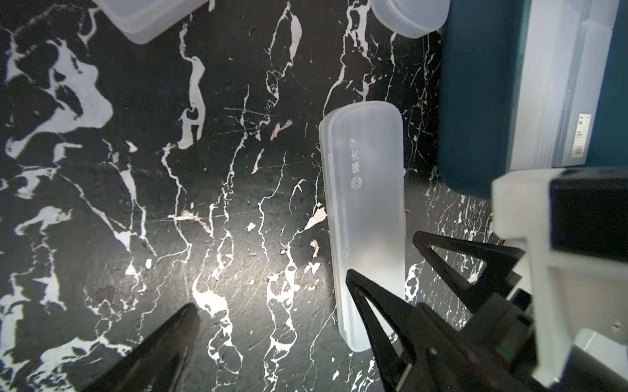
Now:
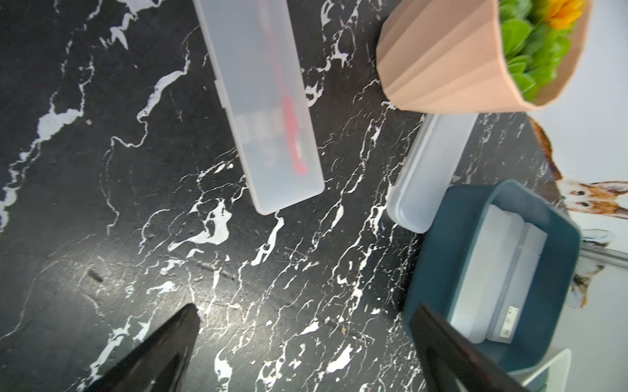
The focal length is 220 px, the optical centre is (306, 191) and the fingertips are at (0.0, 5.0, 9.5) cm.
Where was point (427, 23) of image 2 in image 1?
out of view
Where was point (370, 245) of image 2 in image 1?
[363, 76]
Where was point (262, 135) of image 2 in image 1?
out of view
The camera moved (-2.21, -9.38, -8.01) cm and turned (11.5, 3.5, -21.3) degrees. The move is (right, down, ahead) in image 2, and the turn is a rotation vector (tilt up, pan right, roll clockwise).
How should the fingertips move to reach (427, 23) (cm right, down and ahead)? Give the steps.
Same point in image 1: out of view, so can't triangulate
Depth by eye ≈ 17.0 cm
Right of the camera ≈ 9.3 cm
Down from the camera ≈ -12.2 cm
Offset = (right, down, depth) - fingertips = (9.3, -12.2, 17.0) - (0.0, 5.0, 9.5) = (9.3, -17.2, 7.5) cm
Would the fingertips close on that exact spot? no
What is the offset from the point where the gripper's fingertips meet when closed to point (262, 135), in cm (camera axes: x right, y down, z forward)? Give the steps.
Same point in image 1: out of view, so can't triangulate
Depth by eye ≈ 18.1 cm
Right of the camera ≈ -3.6 cm
Down from the camera ≈ -4.3 cm
Offset = (right, down, depth) - fingertips = (-3.6, -4.3, 18.1) - (0.0, 5.0, 9.5) = (-3.6, -9.3, 8.6) cm
Would the fingertips close on that exact spot? no
